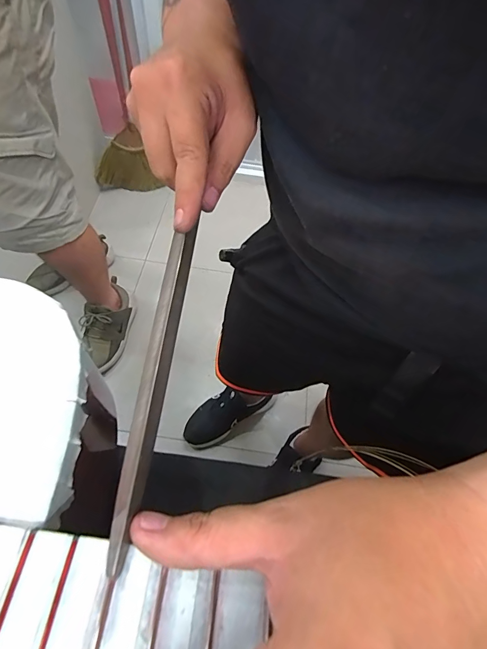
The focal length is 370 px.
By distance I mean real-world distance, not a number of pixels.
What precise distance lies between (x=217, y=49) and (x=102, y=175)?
4.646 feet

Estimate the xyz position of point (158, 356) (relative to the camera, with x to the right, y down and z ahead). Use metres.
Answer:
(-0.041, 0.015, 0.179)

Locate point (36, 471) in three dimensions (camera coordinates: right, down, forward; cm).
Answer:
(-9.2, 6.5, 16.5)

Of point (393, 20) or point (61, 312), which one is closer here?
point (393, 20)

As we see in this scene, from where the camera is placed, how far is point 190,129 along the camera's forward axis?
0.211m

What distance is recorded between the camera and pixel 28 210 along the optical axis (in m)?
0.734

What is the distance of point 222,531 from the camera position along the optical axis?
0.458 ft

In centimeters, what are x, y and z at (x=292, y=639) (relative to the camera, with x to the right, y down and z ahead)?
(1.3, 8.5, 10.0)

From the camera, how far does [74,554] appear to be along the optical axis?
5.71 inches

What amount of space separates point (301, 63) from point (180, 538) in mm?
213

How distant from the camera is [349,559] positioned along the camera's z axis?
109mm

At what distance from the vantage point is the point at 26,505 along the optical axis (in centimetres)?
15.6

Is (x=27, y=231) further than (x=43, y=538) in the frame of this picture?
Yes

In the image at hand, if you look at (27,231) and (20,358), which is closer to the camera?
(20,358)

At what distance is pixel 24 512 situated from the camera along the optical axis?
154 millimetres

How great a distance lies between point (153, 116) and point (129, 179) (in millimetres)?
1379

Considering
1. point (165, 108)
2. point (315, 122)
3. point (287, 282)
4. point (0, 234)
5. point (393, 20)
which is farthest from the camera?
point (0, 234)

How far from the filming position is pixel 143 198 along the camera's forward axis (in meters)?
1.500

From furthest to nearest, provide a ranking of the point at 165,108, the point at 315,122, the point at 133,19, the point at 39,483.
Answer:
1. the point at 133,19
2. the point at 165,108
3. the point at 315,122
4. the point at 39,483

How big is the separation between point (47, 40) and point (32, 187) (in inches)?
10.18

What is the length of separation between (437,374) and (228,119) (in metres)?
0.242

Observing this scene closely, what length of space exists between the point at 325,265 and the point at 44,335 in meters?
0.180

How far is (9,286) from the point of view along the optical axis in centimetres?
21.6
